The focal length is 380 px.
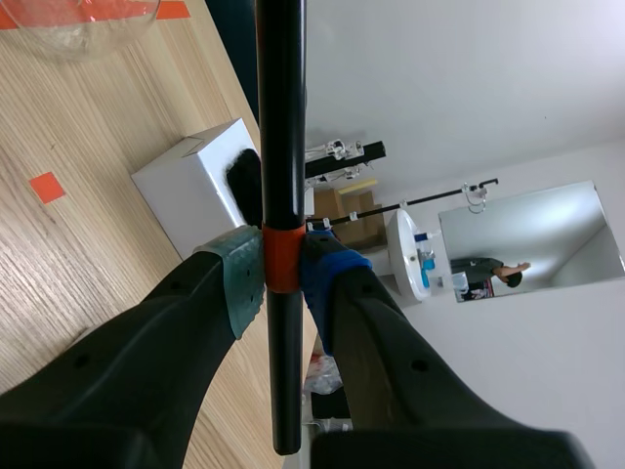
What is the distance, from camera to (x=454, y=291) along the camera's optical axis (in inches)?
99.71

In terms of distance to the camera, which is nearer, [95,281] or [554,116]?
[95,281]

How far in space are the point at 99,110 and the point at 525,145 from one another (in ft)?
8.215

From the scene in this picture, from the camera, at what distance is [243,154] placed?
0.395 m

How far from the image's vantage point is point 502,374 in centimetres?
232.6

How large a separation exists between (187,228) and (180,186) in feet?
0.150

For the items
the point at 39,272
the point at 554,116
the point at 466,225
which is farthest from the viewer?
the point at 466,225

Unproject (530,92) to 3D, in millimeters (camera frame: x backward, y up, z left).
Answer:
(-1847, 685, -1037)

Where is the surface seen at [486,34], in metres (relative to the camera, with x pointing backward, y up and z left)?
(-1.484, 0.778, -0.661)

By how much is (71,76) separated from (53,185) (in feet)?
0.329

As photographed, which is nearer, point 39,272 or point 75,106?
point 39,272

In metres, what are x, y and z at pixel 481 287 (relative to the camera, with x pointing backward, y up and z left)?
(-2.521, -0.367, -1.081)

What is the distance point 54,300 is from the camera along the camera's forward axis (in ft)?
0.862

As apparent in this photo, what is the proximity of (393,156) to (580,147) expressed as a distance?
121.2cm

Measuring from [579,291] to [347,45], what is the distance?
1.997m

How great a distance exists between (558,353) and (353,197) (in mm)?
1618

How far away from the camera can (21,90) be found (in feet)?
0.890

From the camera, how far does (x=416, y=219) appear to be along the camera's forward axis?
9.026 feet

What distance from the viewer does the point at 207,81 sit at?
1.668ft

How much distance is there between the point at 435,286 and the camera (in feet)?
8.502

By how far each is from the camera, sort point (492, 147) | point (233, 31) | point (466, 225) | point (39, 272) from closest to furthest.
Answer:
1. point (39, 272)
2. point (233, 31)
3. point (492, 147)
4. point (466, 225)

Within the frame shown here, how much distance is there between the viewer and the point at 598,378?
2146 millimetres
